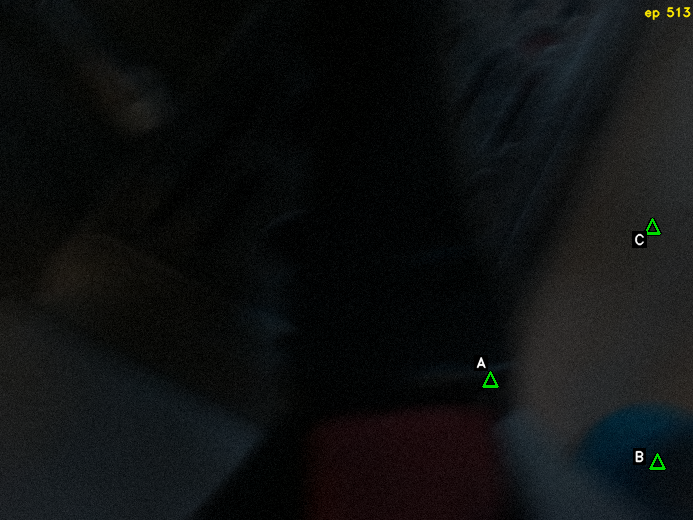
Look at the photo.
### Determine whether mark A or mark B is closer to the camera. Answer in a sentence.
Of mark A and mark B, the camera is closer to mark A.

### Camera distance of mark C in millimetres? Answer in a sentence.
The camera is separated from mark C by 288 mm.

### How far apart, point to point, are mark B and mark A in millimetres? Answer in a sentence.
Taking depth into account, mark B and mark A are 156 mm apart.

